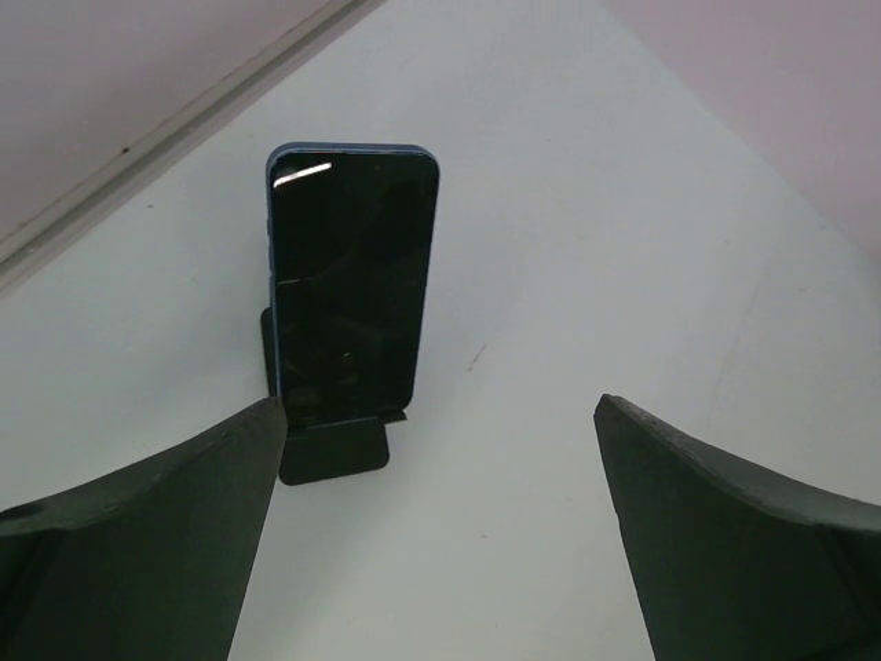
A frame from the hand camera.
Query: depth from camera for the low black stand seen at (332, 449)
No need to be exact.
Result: 34cm
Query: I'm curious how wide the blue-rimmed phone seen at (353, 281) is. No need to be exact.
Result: 7cm
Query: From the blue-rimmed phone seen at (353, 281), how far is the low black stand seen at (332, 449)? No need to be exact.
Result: 14cm
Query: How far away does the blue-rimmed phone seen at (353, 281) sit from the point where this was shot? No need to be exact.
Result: 25cm
